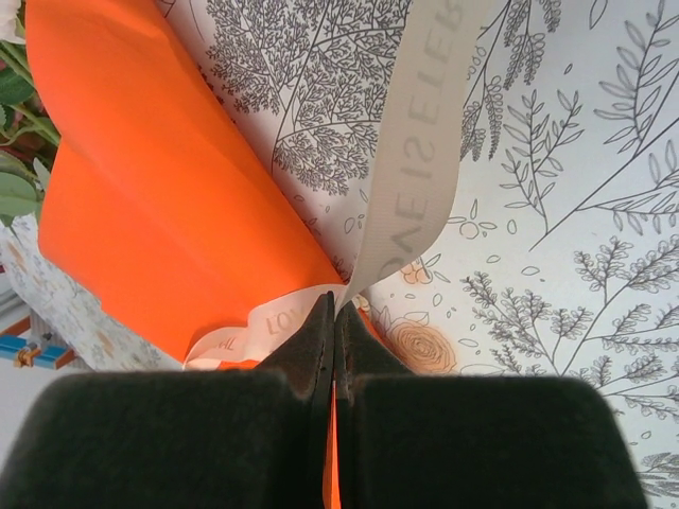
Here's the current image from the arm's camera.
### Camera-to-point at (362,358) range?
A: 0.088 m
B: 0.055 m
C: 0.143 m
A

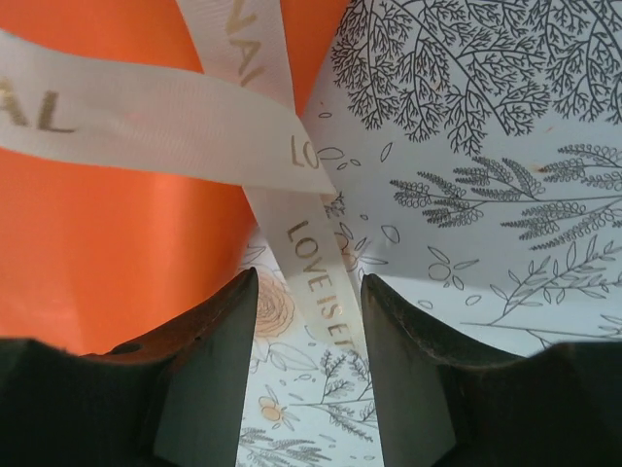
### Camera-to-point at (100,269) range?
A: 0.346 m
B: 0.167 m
B

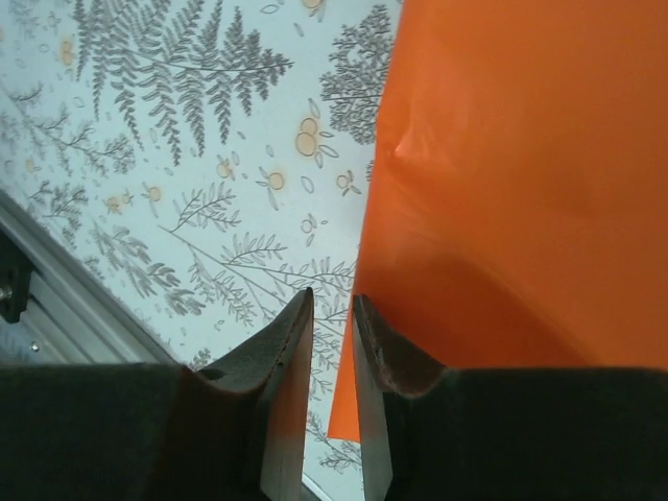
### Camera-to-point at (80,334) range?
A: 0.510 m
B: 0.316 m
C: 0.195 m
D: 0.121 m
B

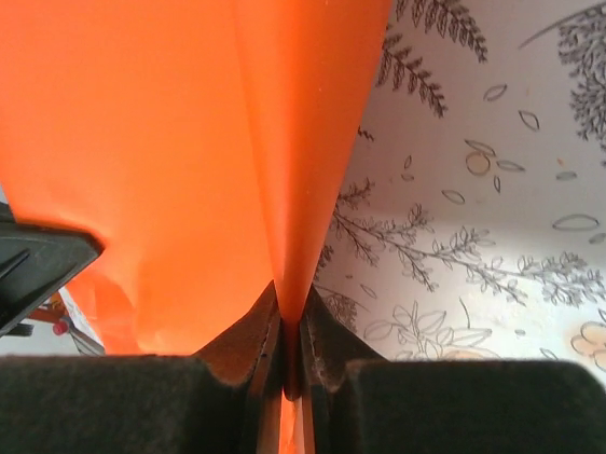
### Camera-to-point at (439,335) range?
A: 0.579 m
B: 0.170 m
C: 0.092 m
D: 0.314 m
B

